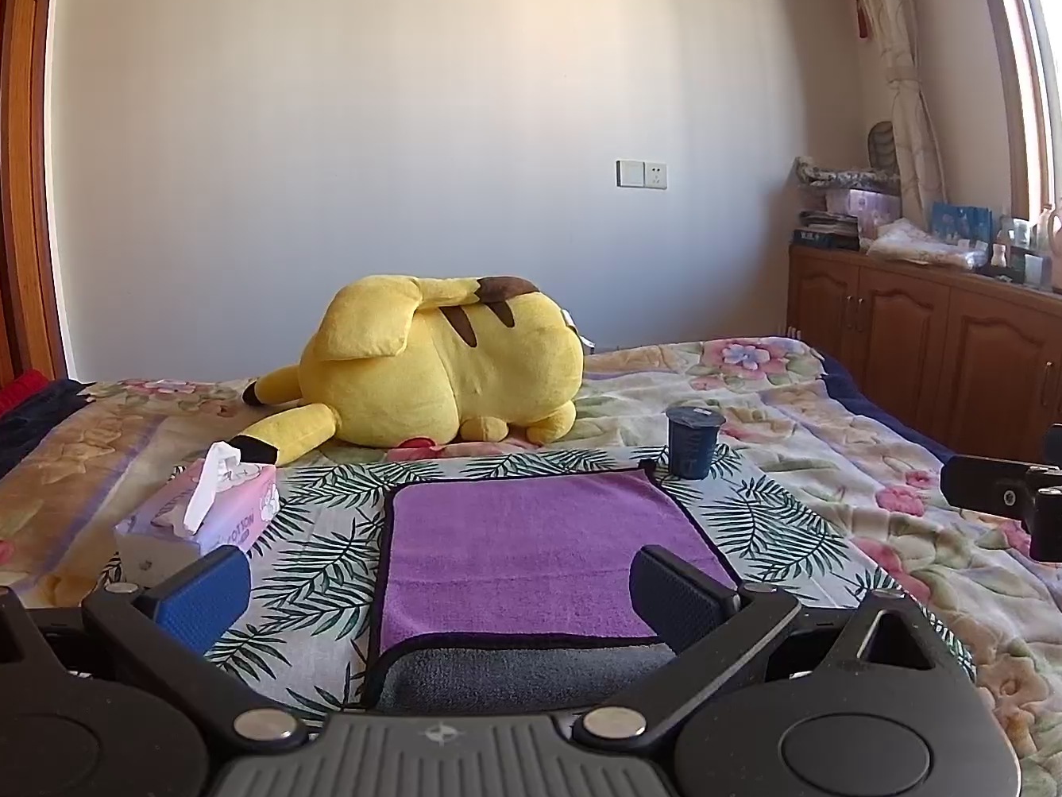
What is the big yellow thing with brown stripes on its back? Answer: A plush toy
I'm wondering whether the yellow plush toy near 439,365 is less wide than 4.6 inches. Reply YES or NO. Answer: NO
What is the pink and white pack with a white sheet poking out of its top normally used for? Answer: It holds tissues that are pulled out for wiping or cleaning.
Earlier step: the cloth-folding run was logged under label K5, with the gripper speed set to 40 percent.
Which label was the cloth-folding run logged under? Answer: Label K5
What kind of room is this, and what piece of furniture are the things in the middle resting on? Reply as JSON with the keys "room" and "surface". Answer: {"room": "bedroom", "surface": "bed"}
